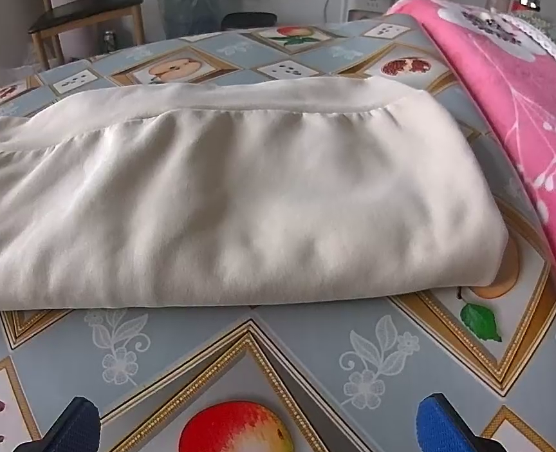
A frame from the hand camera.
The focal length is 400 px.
Which is more close to camera, the spot at pixel column 196, row 265 or the spot at pixel column 523, row 71?
the spot at pixel column 196, row 265
Please identify which of the spot at pixel column 358, row 263 and the spot at pixel column 317, row 87 is nearest the camera.
the spot at pixel column 358, row 263
Depth of the spot at pixel column 286, row 339 from the viewer, in millimeters?
209 mm
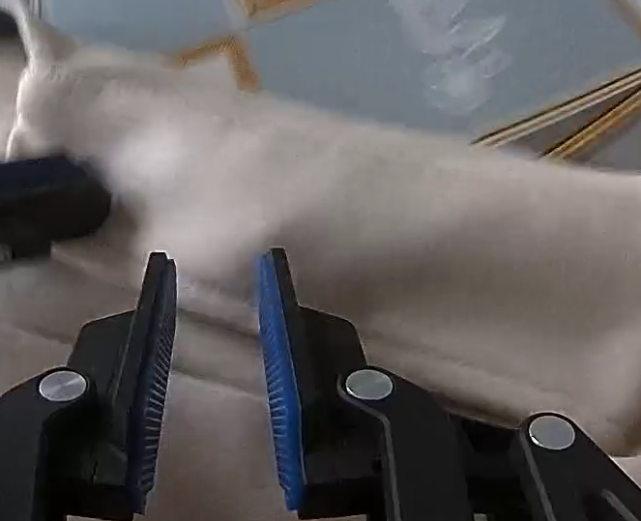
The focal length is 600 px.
Please identify which of the spot at pixel column 62, row 272 and the spot at pixel column 517, row 367 is nearest the camera.
the spot at pixel column 517, row 367
Depth of the spot at pixel column 232, row 305 from the viewer, in millimeters?
133 mm
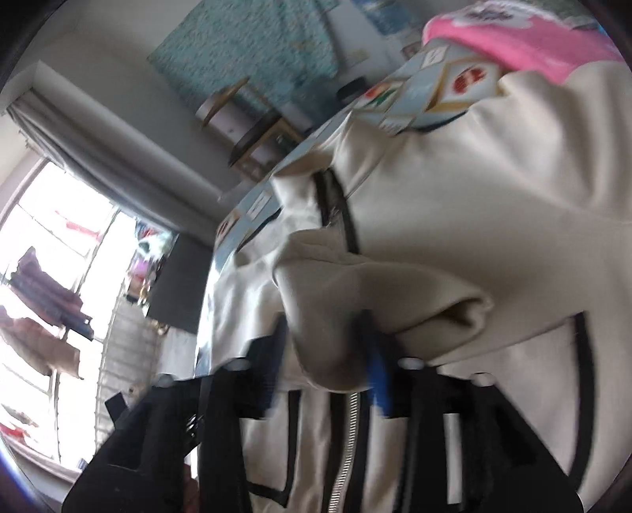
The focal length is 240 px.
Please identify which of the spot at pixel column 494, row 272 and the spot at pixel column 265, row 115 is nearest the camera.
the spot at pixel column 494, row 272
Depth of the spot at pixel column 516, row 151 from the viewer, in millimeters?
140 mm
